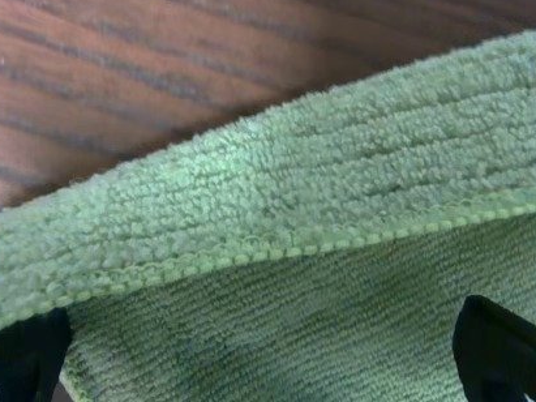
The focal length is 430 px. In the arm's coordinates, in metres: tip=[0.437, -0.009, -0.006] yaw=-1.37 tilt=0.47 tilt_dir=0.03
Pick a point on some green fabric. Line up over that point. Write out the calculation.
Green fabric: at (261, 262)
Spot straight below the gripper: (253, 314)
Offset right in the picture ≈ 0.002 m
Offset up in the picture ≈ 0.012 m
Picture right, in the arm's axes = (cos(yaw), sin(yaw)) = (cos(-1.37), sin(-1.37)) = (0.199, -0.980)
Picture up, in the arm's axes = (-sin(yaw), cos(yaw)) = (0.980, 0.199)
Move = offset right * picture right + offset up * picture up = 0.002 * (0.199, -0.980) + 0.012 * (0.980, 0.199) = (0.012, 0.000) m
Goal = tip + move = (0.437, -0.009) + (0.012, 0.000) = (0.449, -0.009) m
Distance to move = sqrt(0.012^2 + 0.000^2) = 0.012 m
Lined up to begin with (within 0.02 m)? 0.012 < 0.02, so yes
